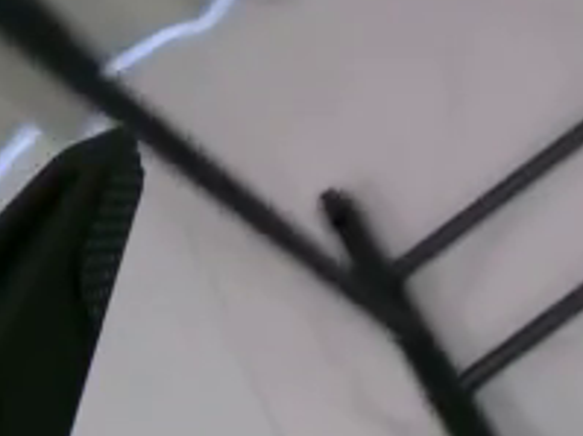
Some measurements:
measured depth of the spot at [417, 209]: 98.3cm
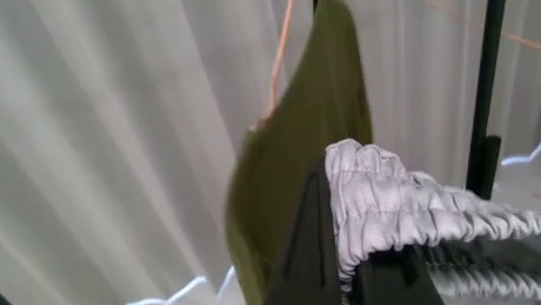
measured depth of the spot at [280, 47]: 104.2cm
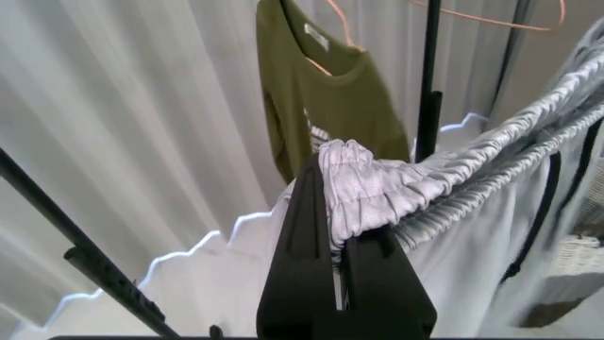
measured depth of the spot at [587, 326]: 90.9cm
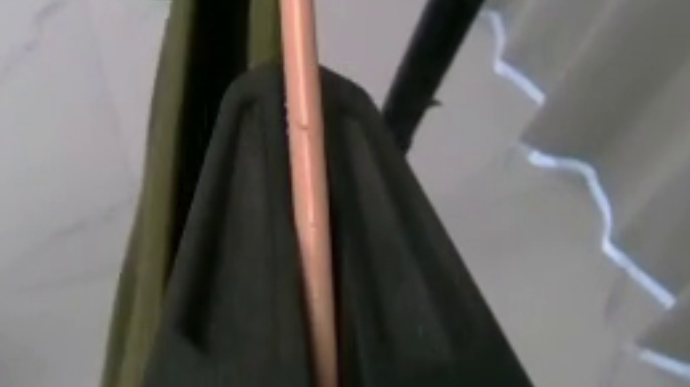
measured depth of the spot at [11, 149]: 139.4cm
